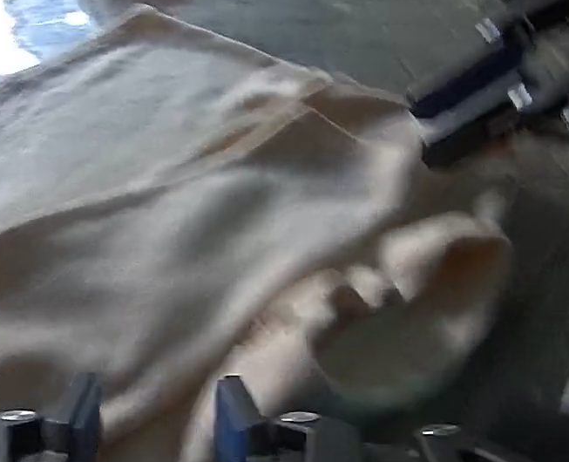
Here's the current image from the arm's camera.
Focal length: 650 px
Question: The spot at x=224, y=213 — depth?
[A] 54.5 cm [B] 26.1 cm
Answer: B

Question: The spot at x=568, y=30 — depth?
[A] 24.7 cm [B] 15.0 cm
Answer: A

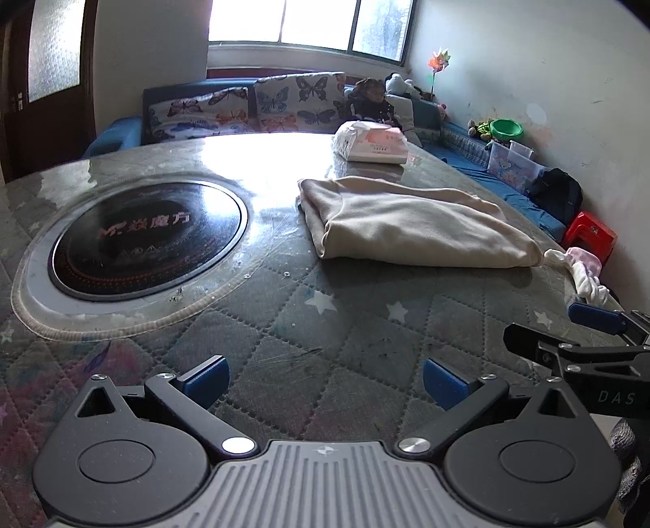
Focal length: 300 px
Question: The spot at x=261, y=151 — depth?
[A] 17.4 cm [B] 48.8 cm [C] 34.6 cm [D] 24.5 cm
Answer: B

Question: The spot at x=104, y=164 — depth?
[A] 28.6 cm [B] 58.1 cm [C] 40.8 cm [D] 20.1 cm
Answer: C

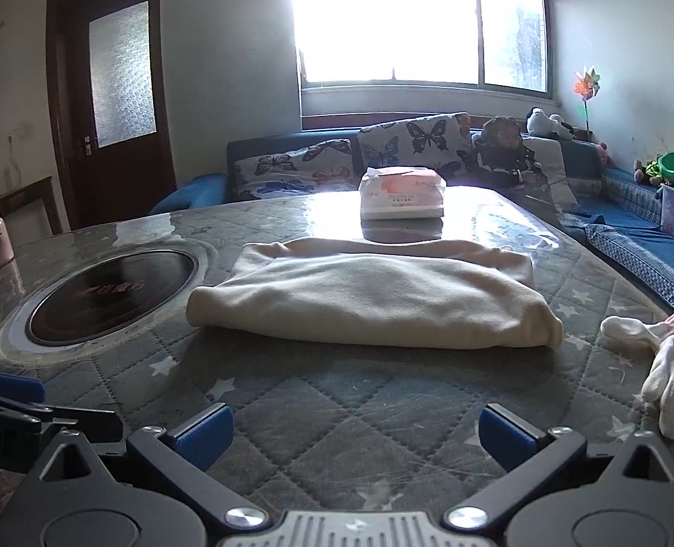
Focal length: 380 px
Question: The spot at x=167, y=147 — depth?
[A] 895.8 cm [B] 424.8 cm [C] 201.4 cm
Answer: C

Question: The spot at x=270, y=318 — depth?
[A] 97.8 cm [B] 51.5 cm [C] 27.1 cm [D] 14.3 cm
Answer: C

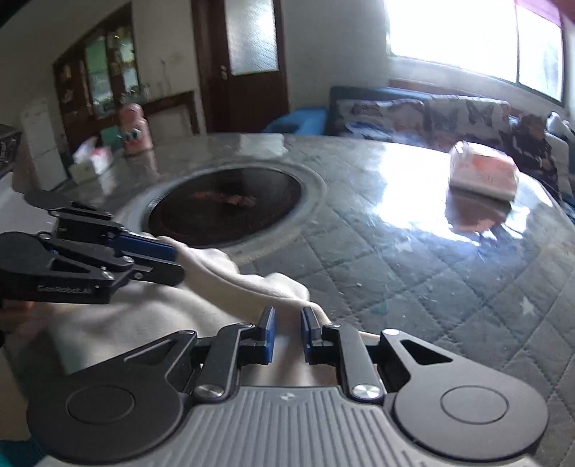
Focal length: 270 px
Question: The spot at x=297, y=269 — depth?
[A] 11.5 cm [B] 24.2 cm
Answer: B

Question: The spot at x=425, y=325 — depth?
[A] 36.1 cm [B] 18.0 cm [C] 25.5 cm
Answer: B

